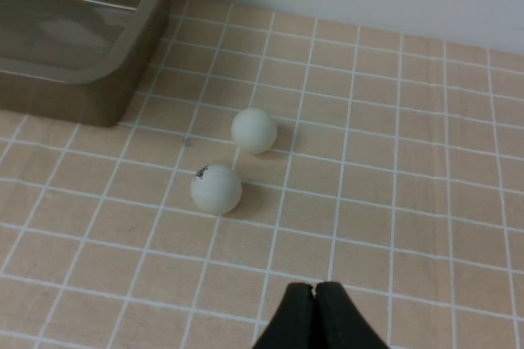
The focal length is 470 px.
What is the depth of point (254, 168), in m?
0.419
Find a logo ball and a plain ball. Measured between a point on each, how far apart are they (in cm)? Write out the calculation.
Logo ball: pixel (215, 190), depth ≈ 36.1 cm
Plain ball: pixel (253, 130), depth ≈ 39.6 cm
Gap in the image plane ≈ 5.7 cm
Depth gap = 39.6 − 36.1 = 3.5 cm
Straight-line distance = √(gap in the image plane² + depth gap²) = √(5.7² + 3.5²) = 6.7 cm
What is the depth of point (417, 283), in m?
0.372
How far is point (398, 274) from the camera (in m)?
0.375
